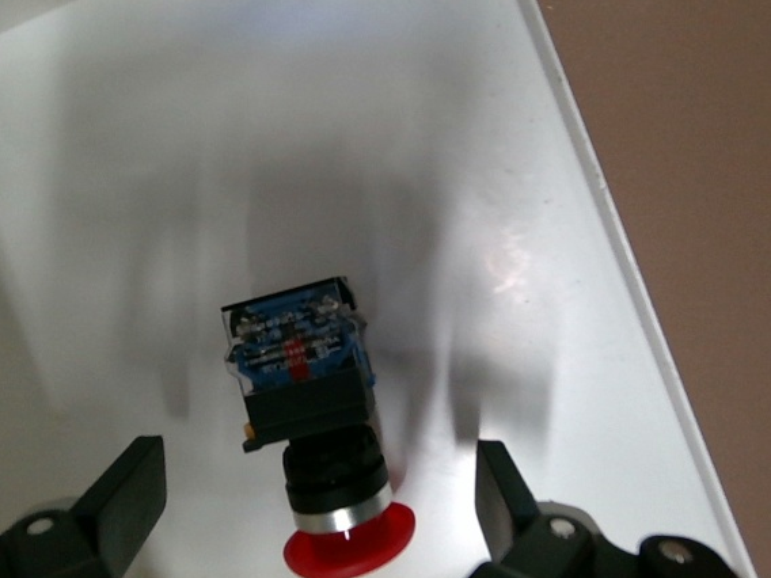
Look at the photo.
The jaws are nearer to one of the pulled-out drawer at (129,163) and the button at (311,437), namely the button.
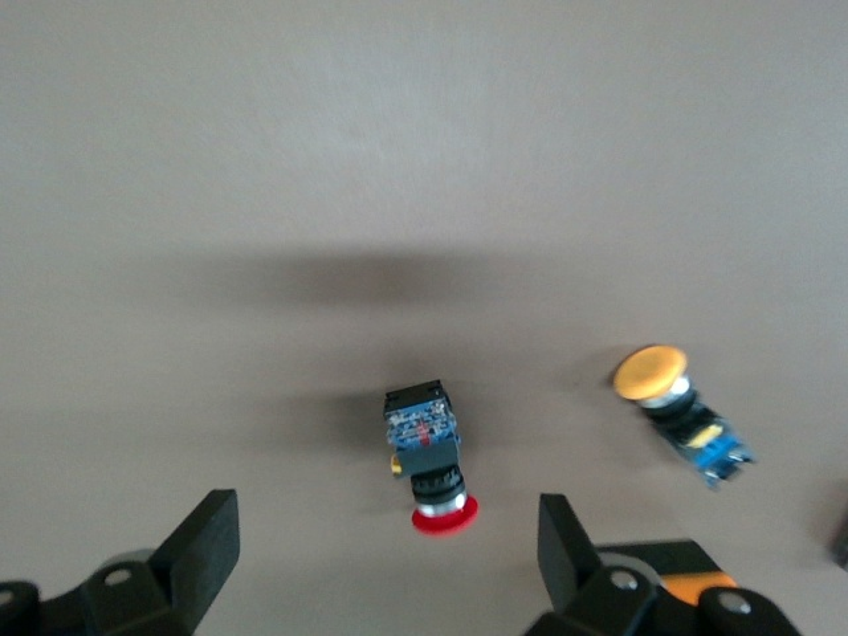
The jaws are nearer to one of the red-capped button at (427,457) and the yellow-capped button at (676,408), namely the red-capped button.
